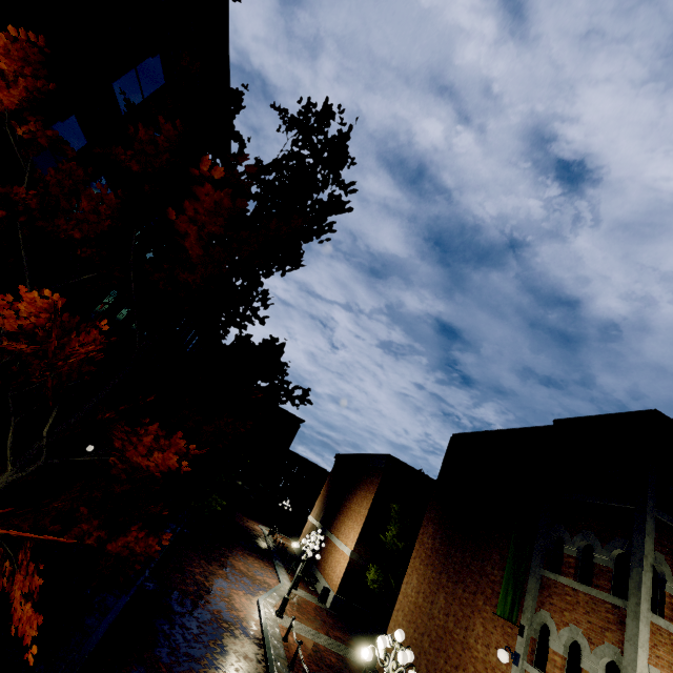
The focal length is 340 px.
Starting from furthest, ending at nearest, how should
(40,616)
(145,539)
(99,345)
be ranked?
1. (145,539)
2. (99,345)
3. (40,616)

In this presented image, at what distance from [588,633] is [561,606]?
935 mm

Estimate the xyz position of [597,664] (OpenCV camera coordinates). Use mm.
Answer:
(6486, 8130, 8352)

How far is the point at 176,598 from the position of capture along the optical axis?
13086 mm

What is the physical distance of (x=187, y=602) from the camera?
1332 cm

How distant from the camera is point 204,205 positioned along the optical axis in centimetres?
446

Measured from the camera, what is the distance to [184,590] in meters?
14.1

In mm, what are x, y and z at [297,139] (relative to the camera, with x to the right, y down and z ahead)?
(-696, -3481, 5941)

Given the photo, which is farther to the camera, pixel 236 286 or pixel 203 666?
pixel 203 666

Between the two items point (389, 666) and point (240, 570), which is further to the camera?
point (240, 570)

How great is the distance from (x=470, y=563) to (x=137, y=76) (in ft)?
64.1

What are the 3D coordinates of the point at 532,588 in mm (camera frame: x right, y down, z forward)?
(6201, 7964, 10641)

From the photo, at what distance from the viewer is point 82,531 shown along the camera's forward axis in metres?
4.51

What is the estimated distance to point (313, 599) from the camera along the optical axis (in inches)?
853

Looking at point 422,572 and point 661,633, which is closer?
point 661,633

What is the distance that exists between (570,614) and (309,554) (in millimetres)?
11166

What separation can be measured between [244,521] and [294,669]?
2656cm

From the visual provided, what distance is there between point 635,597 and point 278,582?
2007 cm

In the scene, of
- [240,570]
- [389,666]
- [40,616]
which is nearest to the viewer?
[40,616]

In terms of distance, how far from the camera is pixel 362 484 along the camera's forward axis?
27672 millimetres

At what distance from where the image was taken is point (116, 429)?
3.96 m

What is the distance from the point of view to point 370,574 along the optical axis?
2073 cm

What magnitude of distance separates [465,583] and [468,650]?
204 cm
